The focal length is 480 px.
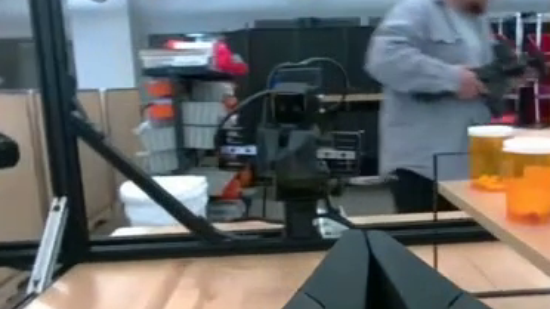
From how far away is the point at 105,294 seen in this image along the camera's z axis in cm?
65.2

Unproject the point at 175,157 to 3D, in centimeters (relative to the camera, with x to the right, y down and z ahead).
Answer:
(-56.5, 1.9, 280.4)

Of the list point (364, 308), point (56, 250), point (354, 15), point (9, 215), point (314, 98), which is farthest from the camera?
point (354, 15)

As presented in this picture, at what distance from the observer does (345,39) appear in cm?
456.0

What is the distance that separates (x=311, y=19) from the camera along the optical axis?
191.98 inches

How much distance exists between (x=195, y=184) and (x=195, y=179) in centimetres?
6.1

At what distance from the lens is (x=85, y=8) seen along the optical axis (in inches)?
194.54

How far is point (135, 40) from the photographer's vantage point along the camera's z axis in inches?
195.43

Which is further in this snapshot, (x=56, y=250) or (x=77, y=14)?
(x=77, y=14)

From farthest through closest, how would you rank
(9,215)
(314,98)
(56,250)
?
(9,215) > (56,250) > (314,98)

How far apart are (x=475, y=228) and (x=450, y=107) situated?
75.6cm

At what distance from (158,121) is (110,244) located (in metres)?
2.053

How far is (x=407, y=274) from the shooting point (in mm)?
78

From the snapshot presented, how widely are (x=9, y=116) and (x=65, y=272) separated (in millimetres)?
2384

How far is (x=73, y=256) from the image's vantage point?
30.29 inches

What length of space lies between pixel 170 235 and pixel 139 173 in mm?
127

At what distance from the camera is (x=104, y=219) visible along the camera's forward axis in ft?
12.327

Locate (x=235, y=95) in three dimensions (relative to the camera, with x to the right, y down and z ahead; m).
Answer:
(-0.273, -0.424, 3.492)

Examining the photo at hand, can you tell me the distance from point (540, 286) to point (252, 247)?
16.44 inches

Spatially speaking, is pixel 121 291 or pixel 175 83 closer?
pixel 121 291

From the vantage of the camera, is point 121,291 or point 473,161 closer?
point 473,161

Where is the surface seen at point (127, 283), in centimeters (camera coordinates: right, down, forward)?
(-20.6, 18.2, 68.7)

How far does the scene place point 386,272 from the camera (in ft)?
0.263
